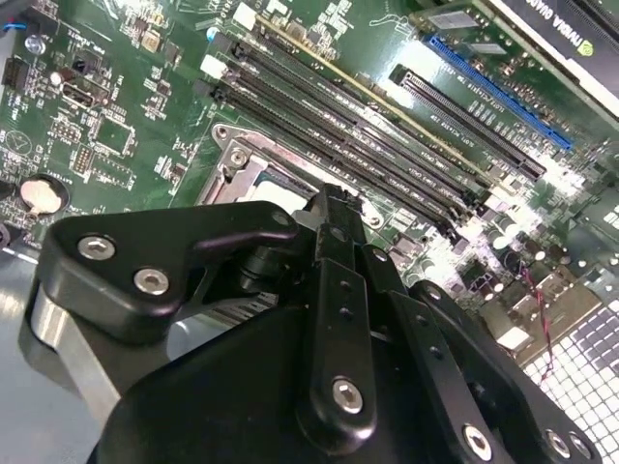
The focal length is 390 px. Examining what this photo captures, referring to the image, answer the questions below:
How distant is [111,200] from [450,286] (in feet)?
0.67

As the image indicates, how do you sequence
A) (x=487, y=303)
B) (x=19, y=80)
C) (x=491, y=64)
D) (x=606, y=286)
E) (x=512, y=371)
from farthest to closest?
(x=487, y=303) → (x=606, y=286) → (x=19, y=80) → (x=491, y=64) → (x=512, y=371)

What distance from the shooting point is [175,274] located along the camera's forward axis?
0.07 meters

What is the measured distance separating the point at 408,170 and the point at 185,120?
115 mm

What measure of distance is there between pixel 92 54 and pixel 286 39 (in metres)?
0.09

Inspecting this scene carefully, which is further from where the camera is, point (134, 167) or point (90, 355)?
point (134, 167)

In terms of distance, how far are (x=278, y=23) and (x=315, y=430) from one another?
161 mm

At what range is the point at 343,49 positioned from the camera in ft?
0.56

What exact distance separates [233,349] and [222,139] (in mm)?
139

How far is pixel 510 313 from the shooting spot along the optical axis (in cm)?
22.7

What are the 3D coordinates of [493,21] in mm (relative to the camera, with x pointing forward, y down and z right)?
(104, -57, 51)

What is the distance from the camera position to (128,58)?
17.2cm

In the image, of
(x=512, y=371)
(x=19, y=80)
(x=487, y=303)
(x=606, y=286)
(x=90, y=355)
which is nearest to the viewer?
(x=90, y=355)

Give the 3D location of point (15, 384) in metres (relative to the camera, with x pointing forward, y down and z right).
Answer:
(0.285, 0.116, -0.219)

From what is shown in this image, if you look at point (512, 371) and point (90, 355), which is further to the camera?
point (512, 371)

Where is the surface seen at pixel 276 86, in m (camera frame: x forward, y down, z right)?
(0.176, -0.066, -0.014)

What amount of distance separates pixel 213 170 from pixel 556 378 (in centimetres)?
21.3

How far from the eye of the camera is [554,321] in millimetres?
217

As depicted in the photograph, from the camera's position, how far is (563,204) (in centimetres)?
21.1

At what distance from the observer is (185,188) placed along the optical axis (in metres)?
0.20

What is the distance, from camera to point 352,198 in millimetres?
155

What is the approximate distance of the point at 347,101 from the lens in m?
0.18

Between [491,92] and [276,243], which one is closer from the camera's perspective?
[276,243]
